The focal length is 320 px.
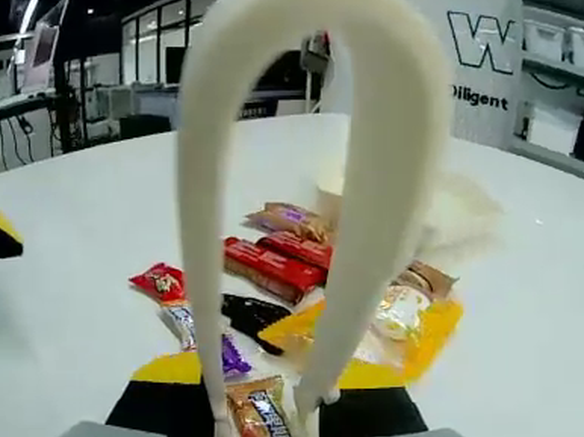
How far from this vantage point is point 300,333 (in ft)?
0.499

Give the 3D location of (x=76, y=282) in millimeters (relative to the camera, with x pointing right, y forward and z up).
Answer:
(-153, 188, -47)

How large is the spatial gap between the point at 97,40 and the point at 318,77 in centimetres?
190.8

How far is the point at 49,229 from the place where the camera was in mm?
248

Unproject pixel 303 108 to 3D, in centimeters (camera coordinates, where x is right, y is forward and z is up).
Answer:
(11.2, 269.0, 96.5)

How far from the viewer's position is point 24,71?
2.094 feet

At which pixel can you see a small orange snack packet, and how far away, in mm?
(257, 418), 107 mm

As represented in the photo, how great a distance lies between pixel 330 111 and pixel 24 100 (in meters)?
2.496

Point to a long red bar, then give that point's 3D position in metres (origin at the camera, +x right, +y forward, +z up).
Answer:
(271,266), at (-0.013, 0.207, -0.032)

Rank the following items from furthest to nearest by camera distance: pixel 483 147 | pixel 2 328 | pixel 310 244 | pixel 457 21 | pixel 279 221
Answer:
pixel 457 21 → pixel 483 147 → pixel 279 221 → pixel 310 244 → pixel 2 328

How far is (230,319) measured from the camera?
0.557 feet

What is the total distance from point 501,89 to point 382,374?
268.9 cm

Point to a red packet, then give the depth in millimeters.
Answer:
(159, 282), 186 millimeters

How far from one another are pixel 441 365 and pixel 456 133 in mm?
2643

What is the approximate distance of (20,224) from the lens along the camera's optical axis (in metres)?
0.250

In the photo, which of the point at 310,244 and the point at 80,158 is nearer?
the point at 310,244

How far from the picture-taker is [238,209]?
31.9cm

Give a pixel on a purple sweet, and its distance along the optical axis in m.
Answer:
(233, 356), 0.144 m

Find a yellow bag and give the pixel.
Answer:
[403, 319]

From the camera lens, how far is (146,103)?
260.5 centimetres

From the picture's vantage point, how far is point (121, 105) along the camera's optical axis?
3.699 m

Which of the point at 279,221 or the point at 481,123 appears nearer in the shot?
the point at 279,221
